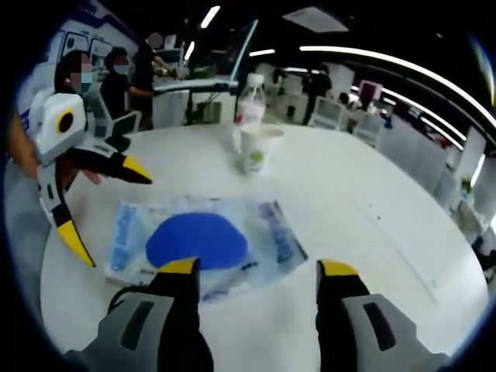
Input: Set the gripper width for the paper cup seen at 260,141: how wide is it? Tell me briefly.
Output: Around 2.3 in, I'd say.
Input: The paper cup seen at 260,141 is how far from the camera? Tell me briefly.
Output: 9.7 in or so.
